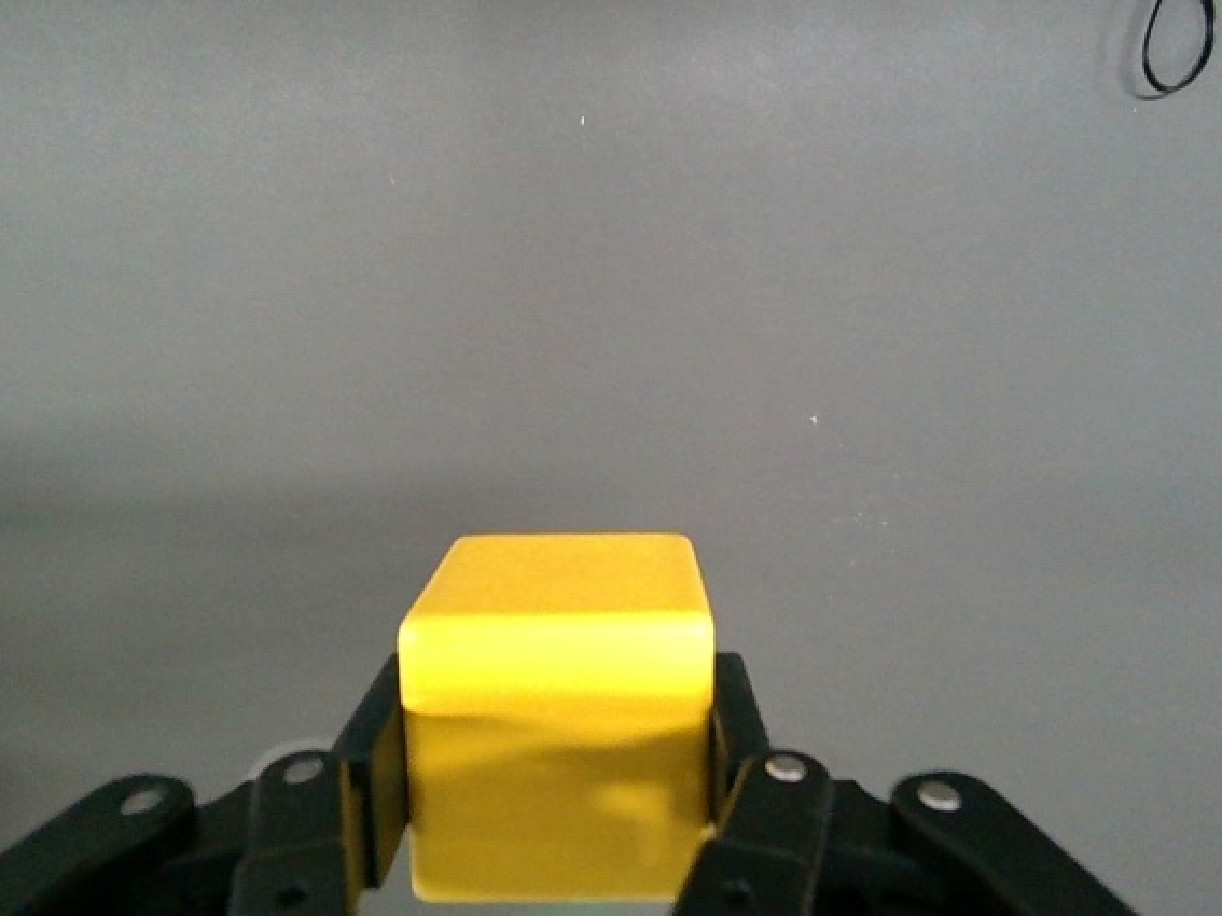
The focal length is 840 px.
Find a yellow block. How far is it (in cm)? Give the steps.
Position in the image: (557, 651)
Edges: (406, 717), (707, 717)
Span in pixels = 707 - 406 = 301 px
Real span ≈ 4.7 cm
Depth = focal length × real span / span in pixels = 840 × 4.7 / 301 = 13.1 cm
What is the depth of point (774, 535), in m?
0.55
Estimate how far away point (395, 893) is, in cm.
62.3
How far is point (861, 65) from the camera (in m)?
0.49
